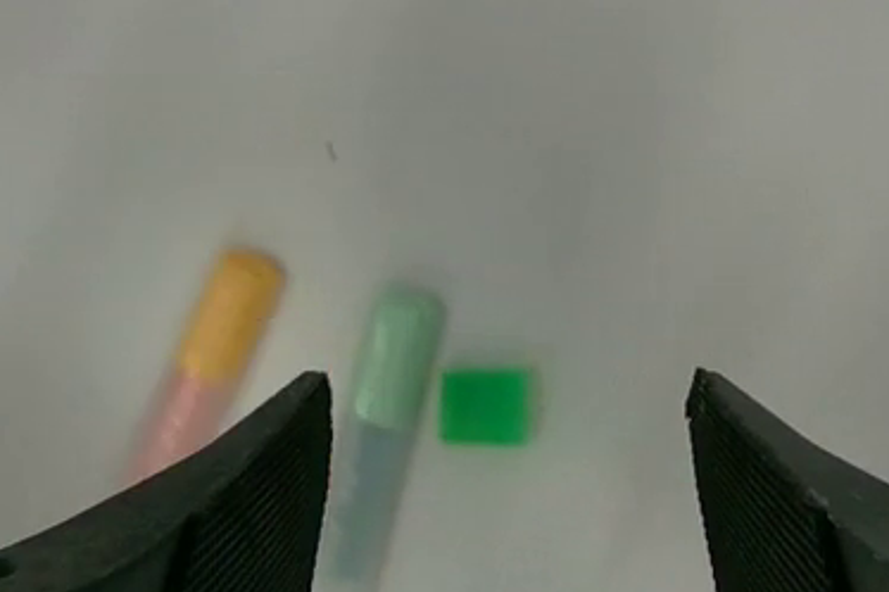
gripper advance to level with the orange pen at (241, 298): 118 millimetres.
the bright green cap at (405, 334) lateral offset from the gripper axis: Left 36 millimetres.
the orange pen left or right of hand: Left.
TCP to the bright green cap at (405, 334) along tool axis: 108 millimetres.
